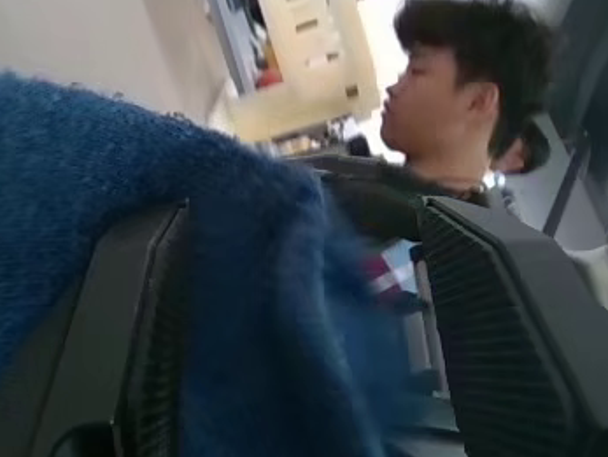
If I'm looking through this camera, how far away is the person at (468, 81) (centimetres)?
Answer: Its depth is about 91.7 centimeters.
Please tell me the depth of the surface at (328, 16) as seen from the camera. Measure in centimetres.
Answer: Approximately 36.3 centimeters.
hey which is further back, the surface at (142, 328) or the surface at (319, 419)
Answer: The surface at (319, 419) is further away.
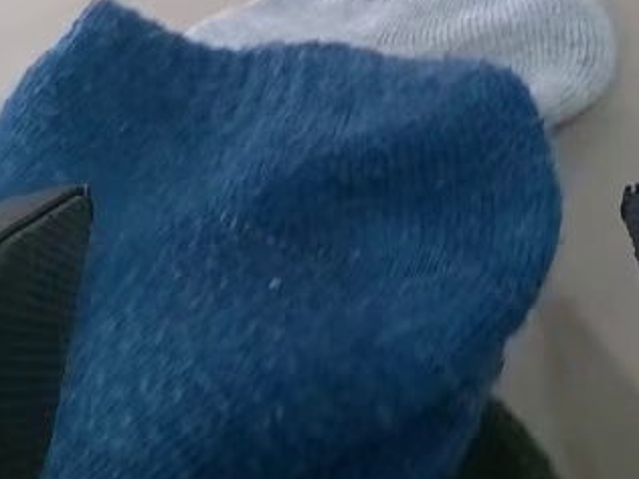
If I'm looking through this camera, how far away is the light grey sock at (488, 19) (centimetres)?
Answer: Its depth is about 16.9 centimeters.
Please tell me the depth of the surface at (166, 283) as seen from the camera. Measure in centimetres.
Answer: Approximately 11.9 centimeters.
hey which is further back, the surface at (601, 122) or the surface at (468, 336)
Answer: The surface at (601, 122) is further away.
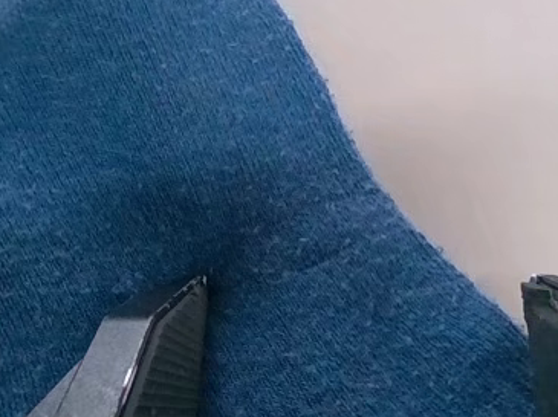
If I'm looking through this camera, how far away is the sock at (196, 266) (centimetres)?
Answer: Its depth is about 10.0 centimeters.
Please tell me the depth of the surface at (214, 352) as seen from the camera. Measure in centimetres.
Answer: Approximately 9.6 centimeters.
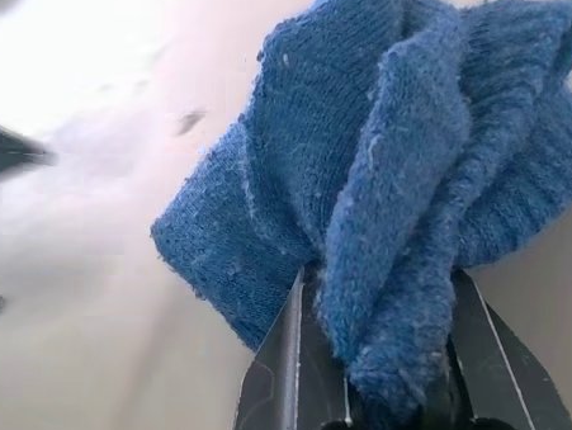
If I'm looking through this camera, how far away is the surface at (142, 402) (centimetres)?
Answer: Its depth is about 12.7 centimeters.
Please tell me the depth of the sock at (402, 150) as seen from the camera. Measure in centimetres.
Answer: Approximately 6.6 centimeters.
